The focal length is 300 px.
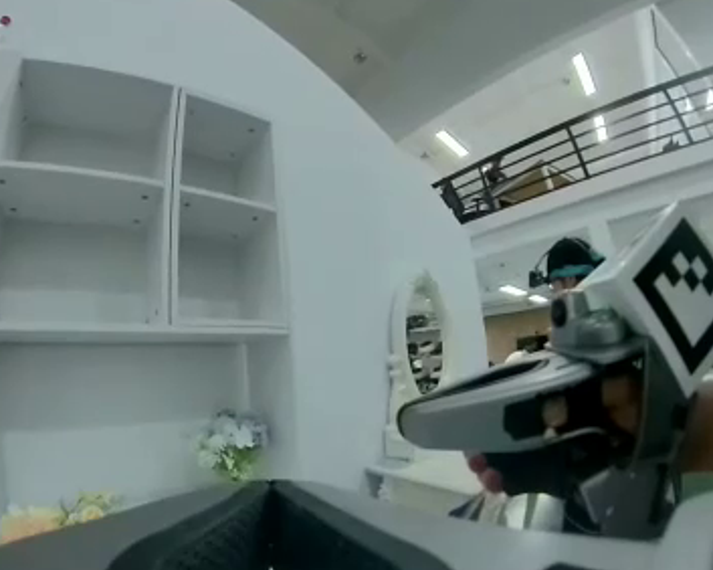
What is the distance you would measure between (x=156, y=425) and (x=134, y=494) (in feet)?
0.662

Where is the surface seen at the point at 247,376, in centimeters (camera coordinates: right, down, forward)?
(-31.9, 27.7, 84.2)

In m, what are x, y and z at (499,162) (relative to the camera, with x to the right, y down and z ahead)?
(1.995, -1.656, 4.166)

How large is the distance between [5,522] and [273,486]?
0.460 metres

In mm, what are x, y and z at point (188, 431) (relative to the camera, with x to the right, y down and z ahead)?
(-445, 406, 685)

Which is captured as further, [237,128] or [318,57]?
[318,57]

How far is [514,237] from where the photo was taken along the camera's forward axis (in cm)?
388.3

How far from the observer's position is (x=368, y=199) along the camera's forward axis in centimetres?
151.8

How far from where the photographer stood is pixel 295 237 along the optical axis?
110.5 centimetres

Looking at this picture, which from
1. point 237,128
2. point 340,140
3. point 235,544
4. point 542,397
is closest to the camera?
point 235,544

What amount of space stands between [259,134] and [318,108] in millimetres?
694

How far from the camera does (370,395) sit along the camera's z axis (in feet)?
4.031

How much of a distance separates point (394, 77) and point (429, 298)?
4.479 metres

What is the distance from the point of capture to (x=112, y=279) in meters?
0.624

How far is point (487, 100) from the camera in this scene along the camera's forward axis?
435.4 cm

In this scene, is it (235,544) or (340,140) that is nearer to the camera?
(235,544)

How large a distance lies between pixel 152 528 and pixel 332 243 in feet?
3.984

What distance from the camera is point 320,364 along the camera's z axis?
106.0 cm

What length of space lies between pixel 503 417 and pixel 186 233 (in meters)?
0.881

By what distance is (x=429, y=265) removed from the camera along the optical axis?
1.813 m

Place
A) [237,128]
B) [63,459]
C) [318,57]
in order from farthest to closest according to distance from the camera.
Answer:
[318,57] → [237,128] → [63,459]

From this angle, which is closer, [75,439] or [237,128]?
[75,439]

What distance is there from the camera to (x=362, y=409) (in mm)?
1180
